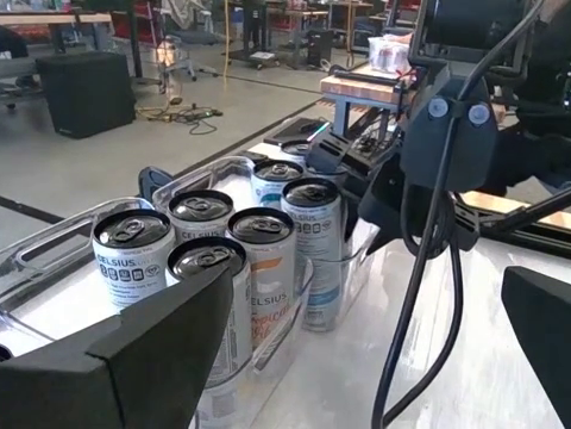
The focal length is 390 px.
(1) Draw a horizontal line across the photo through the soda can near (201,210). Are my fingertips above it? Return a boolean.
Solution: False
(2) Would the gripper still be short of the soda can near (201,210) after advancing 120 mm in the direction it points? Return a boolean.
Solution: True
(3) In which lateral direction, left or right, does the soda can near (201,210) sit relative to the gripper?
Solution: Left
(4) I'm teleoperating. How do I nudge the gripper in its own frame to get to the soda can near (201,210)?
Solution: 128 mm to the left, 52 mm down, 217 mm forward
